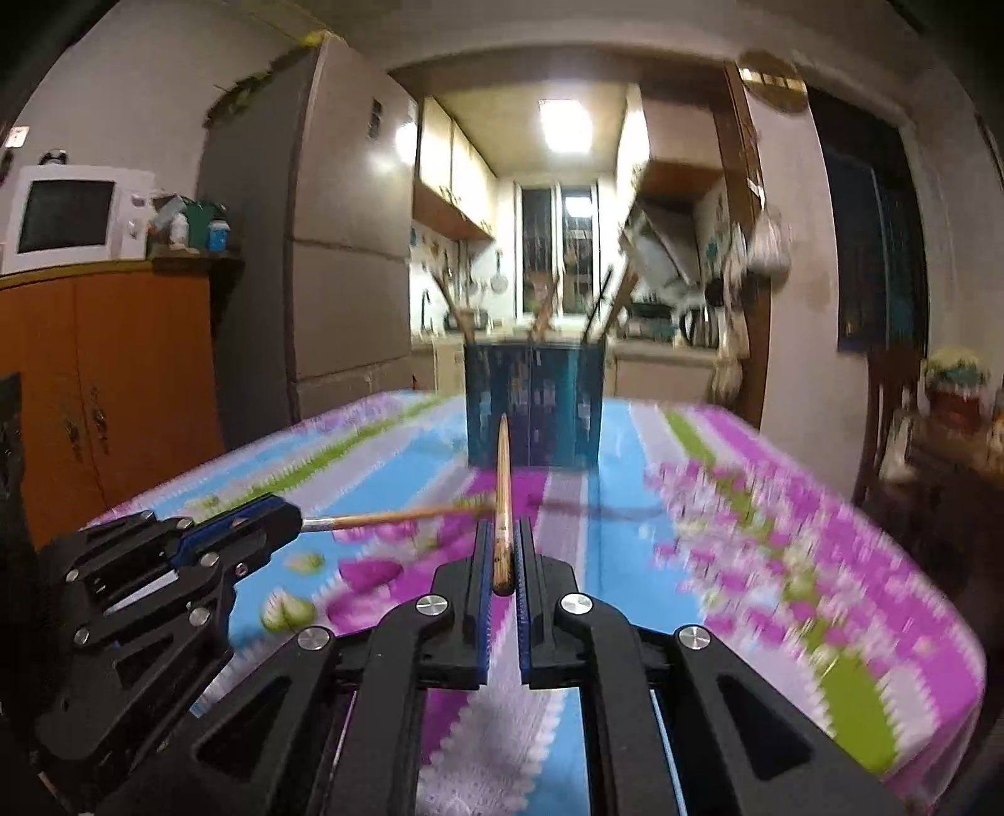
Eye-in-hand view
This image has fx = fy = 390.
estimated width of the blue basket: 0.15 metres
the tall fridge camera depth: 0.73 metres
closest between the blue basket and the floral cloth: the floral cloth
